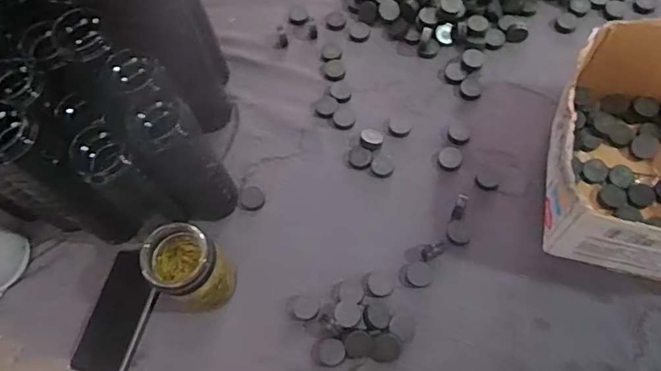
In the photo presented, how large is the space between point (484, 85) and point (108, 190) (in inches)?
22.02

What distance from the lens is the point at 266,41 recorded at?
0.817 meters

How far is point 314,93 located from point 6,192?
0.433 meters

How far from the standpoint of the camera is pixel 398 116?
2.421ft

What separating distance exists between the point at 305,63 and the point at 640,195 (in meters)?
0.516

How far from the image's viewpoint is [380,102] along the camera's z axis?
2.477 feet

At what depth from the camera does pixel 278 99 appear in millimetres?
774

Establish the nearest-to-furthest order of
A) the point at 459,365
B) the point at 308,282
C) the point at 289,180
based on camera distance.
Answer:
the point at 459,365
the point at 308,282
the point at 289,180

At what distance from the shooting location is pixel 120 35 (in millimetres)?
559

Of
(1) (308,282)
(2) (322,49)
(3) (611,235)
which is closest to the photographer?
(3) (611,235)

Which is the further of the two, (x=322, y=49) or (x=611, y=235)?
(x=322, y=49)

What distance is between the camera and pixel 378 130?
72.9 cm

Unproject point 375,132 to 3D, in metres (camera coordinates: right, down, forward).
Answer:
(0.066, -0.078, 0.726)

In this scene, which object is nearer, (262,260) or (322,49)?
(262,260)

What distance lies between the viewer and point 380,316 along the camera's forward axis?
0.610m

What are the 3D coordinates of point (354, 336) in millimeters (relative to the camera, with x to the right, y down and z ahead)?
(29, 184, 599)

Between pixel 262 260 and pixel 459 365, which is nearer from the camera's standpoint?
pixel 459 365

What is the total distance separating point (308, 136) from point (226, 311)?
279mm

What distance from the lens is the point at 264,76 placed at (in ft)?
2.596

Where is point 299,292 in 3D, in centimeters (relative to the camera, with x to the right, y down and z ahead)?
(-4.1, 13.9, 63.9)

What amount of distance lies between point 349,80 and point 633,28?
0.386m

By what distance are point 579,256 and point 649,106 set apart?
0.842ft

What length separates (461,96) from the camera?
758mm
